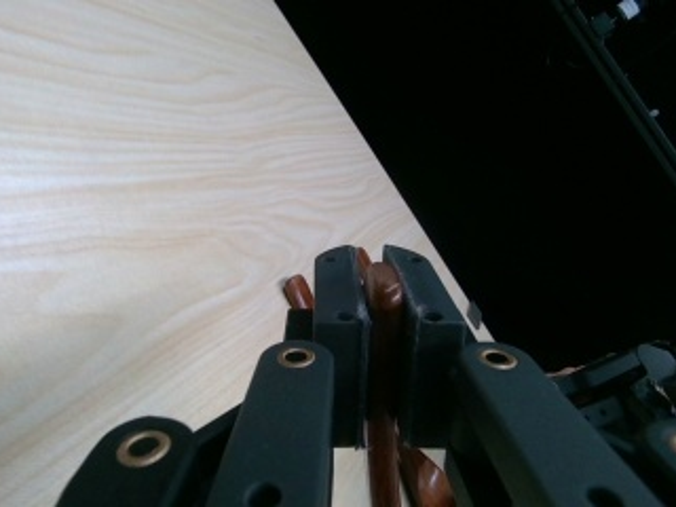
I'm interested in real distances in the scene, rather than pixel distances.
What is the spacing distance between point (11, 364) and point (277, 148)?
9.52 inches

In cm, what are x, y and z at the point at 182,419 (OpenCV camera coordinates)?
(-5.4, 5.8, 15.8)

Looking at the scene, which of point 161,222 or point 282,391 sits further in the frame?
point 161,222

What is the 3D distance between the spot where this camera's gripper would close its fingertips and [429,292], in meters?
0.028

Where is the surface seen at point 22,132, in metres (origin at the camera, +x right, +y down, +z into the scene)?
(-0.118, -0.045, 0.167)

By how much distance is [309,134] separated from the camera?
15.77 inches

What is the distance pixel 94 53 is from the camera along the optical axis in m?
0.223

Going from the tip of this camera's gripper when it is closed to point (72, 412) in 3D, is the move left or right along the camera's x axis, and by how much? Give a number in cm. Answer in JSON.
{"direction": "left", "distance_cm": 8.4}

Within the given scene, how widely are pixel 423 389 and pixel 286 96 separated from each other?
369mm

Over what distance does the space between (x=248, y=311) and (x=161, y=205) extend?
0.063 meters

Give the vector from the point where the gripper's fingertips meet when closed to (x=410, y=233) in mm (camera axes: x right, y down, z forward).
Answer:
(69, -28, 368)

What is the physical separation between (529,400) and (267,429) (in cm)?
3.5

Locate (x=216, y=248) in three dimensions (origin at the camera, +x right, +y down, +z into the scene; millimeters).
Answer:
(-59, -2, 221)

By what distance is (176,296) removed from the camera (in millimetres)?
185

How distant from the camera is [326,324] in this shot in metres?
0.079

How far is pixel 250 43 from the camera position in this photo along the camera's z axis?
401 millimetres

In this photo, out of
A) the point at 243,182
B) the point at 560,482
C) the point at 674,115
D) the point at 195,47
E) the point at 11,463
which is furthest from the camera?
the point at 674,115

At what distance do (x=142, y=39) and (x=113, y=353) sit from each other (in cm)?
20.2

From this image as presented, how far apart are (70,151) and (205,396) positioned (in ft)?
0.366

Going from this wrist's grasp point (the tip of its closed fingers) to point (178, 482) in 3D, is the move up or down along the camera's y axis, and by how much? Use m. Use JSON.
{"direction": "down", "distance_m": 0.018}

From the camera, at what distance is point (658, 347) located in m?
0.240

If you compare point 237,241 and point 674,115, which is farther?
point 674,115

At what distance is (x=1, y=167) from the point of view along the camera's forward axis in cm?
15.3

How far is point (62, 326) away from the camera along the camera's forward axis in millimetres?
142

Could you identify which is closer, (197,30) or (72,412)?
(72,412)

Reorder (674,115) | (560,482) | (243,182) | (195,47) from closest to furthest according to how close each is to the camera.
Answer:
(560,482) < (243,182) < (195,47) < (674,115)

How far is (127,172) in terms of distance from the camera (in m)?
0.201
